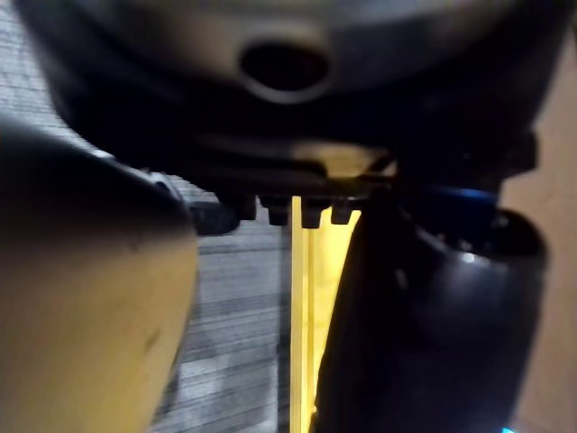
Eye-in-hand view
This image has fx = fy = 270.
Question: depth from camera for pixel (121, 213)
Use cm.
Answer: 6.3 cm

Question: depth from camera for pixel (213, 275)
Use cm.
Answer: 57.6 cm

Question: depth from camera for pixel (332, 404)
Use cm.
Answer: 6.3 cm

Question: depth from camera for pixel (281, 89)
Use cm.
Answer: 4.7 cm

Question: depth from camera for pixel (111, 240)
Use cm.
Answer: 5.9 cm

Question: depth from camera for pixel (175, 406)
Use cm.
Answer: 56.4 cm

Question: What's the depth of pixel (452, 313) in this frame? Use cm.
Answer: 4.8 cm

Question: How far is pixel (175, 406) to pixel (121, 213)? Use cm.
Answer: 66.3 cm

